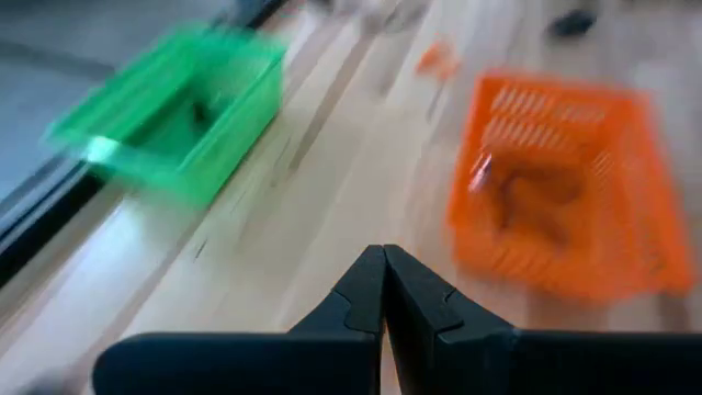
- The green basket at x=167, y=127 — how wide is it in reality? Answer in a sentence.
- The green basket at x=167, y=127 has a width of 4.6 inches.
